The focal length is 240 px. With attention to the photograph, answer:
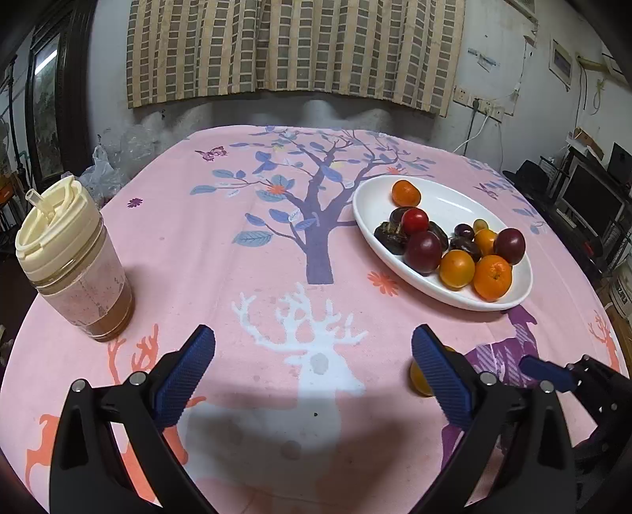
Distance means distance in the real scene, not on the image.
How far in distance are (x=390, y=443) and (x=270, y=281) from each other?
0.166 metres

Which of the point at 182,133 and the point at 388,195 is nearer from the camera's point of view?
the point at 388,195

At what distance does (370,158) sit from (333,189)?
172 mm

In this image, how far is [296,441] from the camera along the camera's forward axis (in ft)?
0.402

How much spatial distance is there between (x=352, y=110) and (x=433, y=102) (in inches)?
13.86

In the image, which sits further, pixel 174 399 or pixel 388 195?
pixel 388 195

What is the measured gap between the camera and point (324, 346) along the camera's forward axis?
17.5 centimetres

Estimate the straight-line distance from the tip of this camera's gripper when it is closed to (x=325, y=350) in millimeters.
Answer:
55

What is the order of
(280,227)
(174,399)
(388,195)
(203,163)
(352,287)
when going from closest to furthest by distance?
(174,399), (352,287), (280,227), (388,195), (203,163)

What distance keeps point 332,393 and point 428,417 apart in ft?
0.250

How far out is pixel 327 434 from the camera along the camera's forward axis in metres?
0.127

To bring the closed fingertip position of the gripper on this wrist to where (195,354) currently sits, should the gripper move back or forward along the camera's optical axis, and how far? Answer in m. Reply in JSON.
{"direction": "back", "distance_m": 0.042}

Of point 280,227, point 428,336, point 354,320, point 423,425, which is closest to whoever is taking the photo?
point 428,336

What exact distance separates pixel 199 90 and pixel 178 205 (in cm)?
73.0

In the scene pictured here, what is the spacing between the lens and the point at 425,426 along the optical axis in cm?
13.0

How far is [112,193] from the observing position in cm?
78.5

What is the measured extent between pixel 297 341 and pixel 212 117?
109.3cm

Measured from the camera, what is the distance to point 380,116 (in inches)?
36.00

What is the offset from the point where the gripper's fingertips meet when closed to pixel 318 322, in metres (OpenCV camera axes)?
(0.005, 0.015, 0.059)

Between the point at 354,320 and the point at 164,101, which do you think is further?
the point at 164,101

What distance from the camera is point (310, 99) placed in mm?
865

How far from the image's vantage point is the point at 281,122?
0.933m

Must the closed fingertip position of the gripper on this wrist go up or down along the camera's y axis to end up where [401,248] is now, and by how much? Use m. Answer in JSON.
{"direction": "up", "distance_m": 0.047}

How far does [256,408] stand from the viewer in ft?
0.446

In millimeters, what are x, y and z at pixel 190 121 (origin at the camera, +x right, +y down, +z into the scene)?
(-566, -639, 887)

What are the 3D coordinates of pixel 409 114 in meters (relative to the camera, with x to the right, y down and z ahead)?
(0.439, -0.661, 0.897)

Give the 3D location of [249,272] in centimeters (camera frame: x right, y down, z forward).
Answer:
(-5.8, 1.1, 22.0)
